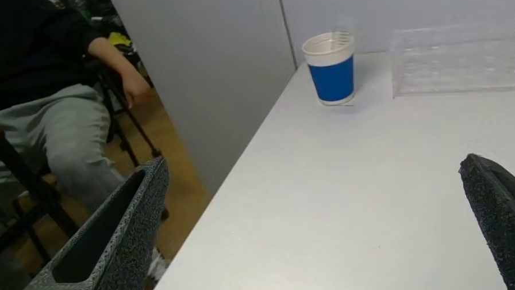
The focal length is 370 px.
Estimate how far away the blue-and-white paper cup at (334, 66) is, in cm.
60.5
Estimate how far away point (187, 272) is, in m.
0.39
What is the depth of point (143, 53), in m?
0.93
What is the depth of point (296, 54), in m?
0.79
